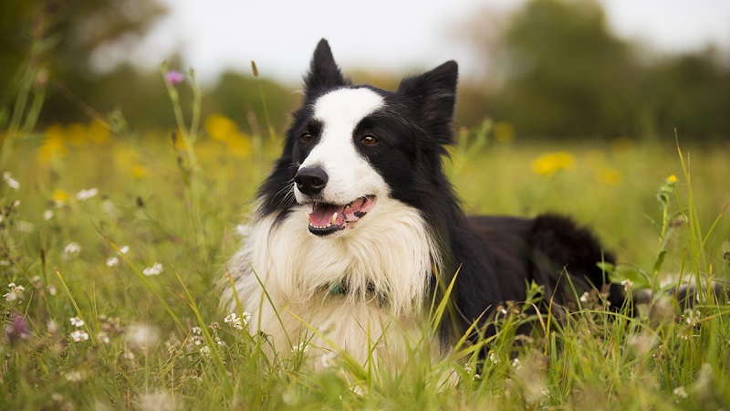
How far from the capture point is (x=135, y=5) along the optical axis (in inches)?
650

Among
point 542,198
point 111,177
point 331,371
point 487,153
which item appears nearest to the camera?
point 331,371

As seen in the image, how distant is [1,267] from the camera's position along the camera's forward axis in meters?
2.71

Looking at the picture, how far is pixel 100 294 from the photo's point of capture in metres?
3.16

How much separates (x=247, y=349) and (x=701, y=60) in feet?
93.0

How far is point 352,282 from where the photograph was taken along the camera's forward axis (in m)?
2.86

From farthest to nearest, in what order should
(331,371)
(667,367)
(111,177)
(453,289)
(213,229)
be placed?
(111,177), (213,229), (453,289), (667,367), (331,371)

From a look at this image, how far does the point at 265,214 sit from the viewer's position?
9.93 feet

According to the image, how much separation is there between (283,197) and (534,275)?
176 cm

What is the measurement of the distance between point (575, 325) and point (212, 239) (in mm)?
2494

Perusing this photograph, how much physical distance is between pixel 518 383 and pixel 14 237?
302cm

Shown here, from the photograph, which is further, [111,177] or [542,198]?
[111,177]

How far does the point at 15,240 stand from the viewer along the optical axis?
3402 millimetres

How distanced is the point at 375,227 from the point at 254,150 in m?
1.41

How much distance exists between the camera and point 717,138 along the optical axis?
369 inches

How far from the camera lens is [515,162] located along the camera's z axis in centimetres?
1032

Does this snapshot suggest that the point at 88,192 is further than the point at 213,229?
No

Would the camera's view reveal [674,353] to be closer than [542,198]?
Yes

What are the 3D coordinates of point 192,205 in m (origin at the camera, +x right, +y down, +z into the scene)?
(-1.15, 0.00, 3.73)

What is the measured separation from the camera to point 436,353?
269cm

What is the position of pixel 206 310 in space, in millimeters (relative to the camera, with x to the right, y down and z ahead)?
(-865, 576, 3066)

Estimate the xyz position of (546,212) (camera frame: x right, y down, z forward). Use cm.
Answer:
(128, 5, 397)

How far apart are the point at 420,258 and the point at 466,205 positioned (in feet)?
1.67
